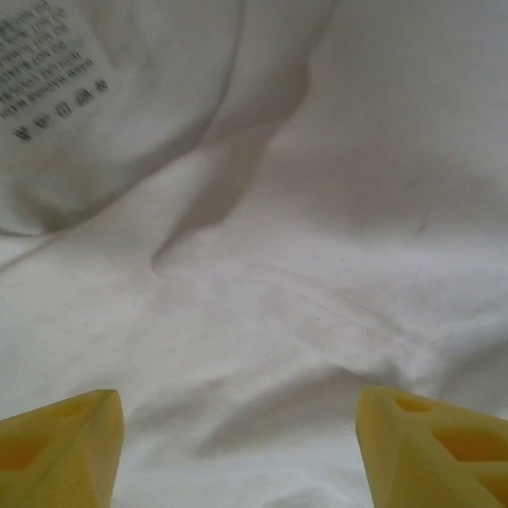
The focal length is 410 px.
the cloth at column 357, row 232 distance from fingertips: 2.8 inches
